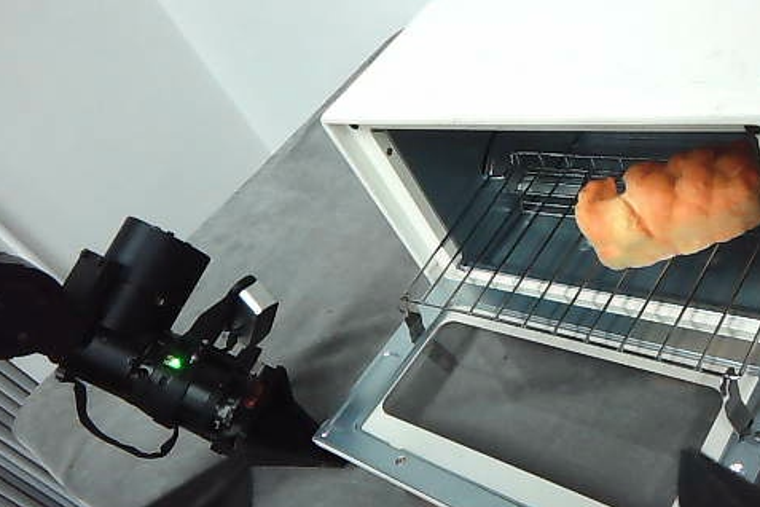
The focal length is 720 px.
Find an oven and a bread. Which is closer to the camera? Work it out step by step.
Oven: pixel (534, 399), depth ~ 50.7 cm
Bread: pixel (700, 200), depth ~ 39.6 cm
Depths: 39.6 < 50.7
Closer to the camera: bread
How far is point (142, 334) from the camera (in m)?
0.467
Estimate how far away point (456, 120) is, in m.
0.401
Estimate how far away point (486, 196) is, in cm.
57.6
